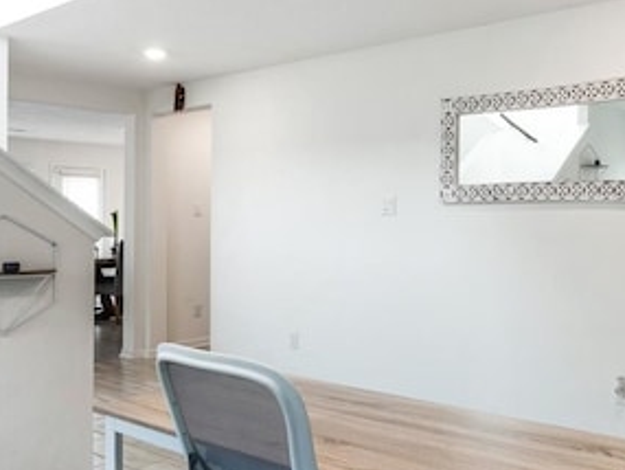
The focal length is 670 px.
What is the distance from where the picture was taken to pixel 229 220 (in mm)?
5394

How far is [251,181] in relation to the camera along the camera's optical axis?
519 cm

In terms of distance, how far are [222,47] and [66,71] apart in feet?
5.00

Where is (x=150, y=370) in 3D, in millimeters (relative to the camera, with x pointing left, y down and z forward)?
(1216, 1049, 5597)

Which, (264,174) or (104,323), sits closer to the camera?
(264,174)

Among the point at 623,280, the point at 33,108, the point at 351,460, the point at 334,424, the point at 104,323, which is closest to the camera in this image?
the point at 351,460

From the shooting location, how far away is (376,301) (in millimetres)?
4306

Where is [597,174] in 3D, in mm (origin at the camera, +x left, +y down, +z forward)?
(-1452, -307, 3210)

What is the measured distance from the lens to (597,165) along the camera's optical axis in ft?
10.6

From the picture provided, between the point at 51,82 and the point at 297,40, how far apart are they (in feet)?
7.60

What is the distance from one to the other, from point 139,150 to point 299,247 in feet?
6.68

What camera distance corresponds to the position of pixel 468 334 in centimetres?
381

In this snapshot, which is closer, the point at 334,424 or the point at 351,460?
the point at 351,460

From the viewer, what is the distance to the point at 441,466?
1.42m

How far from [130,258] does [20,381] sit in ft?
10.4

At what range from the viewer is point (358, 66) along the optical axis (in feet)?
14.4

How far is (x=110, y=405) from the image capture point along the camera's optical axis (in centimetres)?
197

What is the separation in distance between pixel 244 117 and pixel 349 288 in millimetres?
1633

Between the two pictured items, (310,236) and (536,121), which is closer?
(536,121)

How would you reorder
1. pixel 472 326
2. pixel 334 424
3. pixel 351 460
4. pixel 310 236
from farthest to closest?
pixel 310 236 > pixel 472 326 > pixel 334 424 > pixel 351 460

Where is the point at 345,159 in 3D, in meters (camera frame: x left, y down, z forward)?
(-0.24, -0.51, 4.49)

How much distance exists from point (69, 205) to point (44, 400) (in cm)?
82

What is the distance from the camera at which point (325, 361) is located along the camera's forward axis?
4622mm
